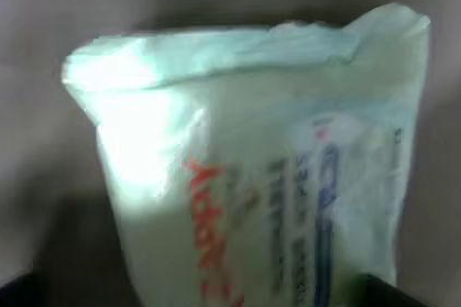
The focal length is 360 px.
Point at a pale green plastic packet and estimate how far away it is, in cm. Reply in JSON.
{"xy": [258, 188], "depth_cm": 7.2}
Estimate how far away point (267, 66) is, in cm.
7.2
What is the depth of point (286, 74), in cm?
7.3
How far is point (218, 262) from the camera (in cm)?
7.6
